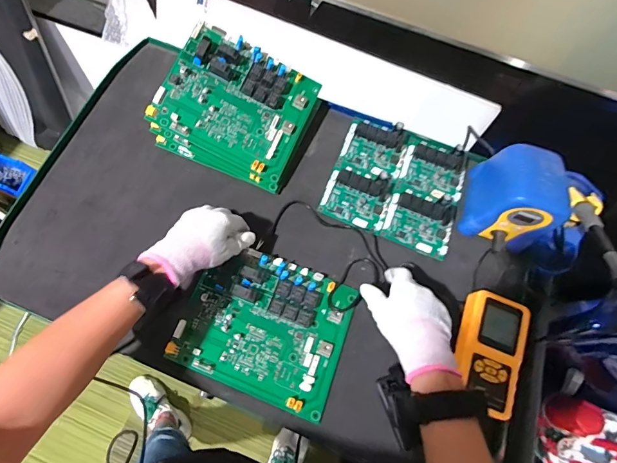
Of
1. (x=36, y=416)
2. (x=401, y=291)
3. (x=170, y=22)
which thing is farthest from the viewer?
(x=170, y=22)

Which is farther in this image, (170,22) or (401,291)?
(170,22)

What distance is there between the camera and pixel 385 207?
56.4 centimetres

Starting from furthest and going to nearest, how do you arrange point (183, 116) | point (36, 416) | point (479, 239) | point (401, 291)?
point (479, 239)
point (183, 116)
point (401, 291)
point (36, 416)

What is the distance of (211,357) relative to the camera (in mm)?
452

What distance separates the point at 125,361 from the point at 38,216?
2.700 feet

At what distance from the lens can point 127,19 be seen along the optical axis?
89.5 centimetres

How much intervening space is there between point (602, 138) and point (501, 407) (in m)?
1.184

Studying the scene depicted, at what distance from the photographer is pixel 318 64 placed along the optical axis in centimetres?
85.9

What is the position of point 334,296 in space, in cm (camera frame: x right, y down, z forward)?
(3.3, 8.7, 50.9)

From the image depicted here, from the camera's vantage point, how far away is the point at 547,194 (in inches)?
19.30

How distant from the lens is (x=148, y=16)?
89.0 centimetres

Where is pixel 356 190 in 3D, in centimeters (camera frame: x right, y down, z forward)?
(6.7, -6.0, 56.7)

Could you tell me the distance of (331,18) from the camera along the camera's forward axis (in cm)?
82.1

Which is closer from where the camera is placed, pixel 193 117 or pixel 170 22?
pixel 193 117

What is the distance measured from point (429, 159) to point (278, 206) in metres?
0.245

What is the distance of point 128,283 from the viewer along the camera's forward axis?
13.19 inches

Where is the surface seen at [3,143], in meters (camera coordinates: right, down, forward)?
(-1.238, -0.359, 1.366)

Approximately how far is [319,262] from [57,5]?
3.802ft

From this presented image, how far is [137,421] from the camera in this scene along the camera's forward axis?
1.098m

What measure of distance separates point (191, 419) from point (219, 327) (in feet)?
2.848

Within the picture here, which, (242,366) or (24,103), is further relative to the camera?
(24,103)

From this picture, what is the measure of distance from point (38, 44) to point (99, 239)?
97.2 centimetres
